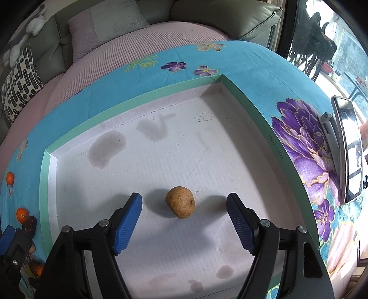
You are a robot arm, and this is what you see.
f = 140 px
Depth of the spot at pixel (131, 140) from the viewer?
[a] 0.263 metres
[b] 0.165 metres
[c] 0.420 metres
b
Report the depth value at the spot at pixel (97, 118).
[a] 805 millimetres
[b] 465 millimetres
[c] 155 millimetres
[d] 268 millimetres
c
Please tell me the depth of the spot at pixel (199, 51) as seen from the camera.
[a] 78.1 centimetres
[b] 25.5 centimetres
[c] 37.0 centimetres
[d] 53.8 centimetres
b
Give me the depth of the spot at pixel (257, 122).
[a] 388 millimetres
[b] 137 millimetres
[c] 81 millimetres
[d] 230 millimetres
b
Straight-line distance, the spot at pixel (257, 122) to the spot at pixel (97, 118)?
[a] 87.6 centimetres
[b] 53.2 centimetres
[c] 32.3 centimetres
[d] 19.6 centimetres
d
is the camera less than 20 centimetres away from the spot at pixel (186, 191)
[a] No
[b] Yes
b
